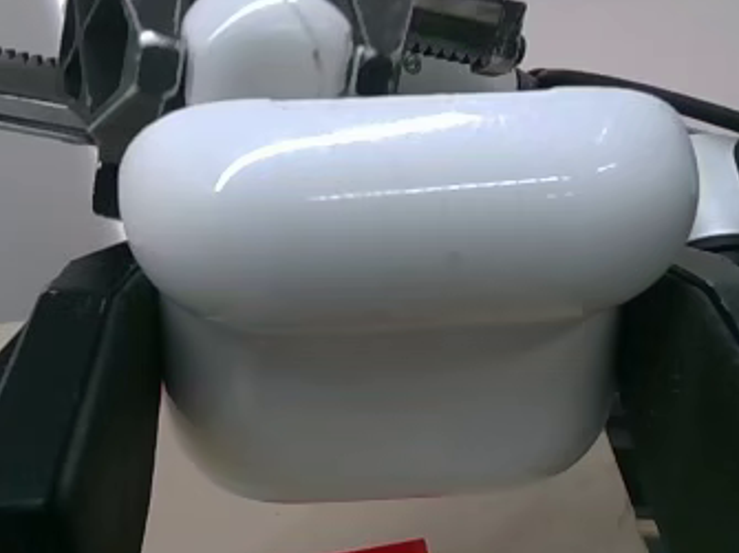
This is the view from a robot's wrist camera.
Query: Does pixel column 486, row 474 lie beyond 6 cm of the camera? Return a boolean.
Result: true
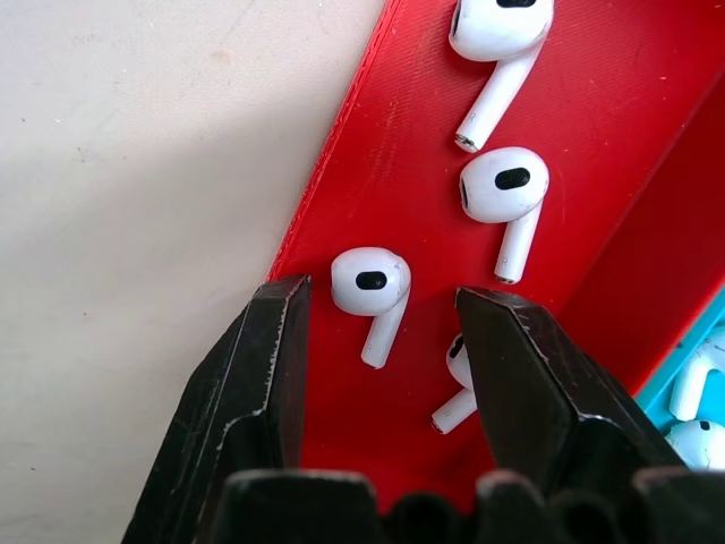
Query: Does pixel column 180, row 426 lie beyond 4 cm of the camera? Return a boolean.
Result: true
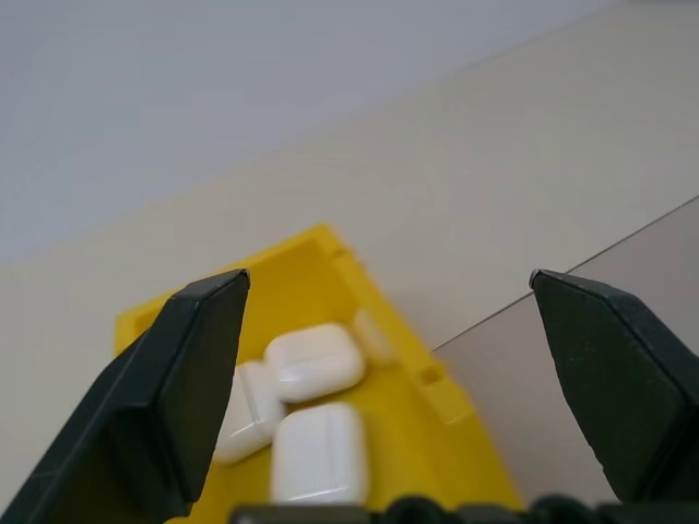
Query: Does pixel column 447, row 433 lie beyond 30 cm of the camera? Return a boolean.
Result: false
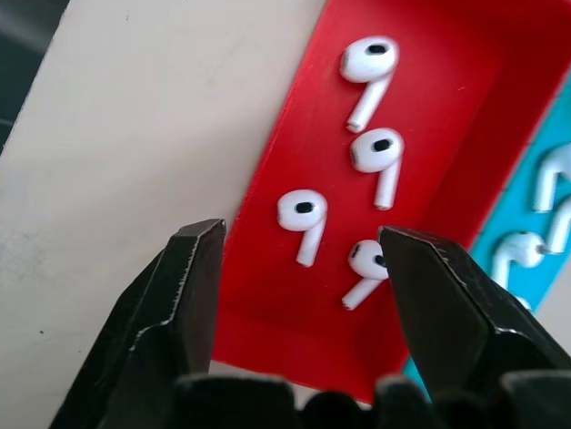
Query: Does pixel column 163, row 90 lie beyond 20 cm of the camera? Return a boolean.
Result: false
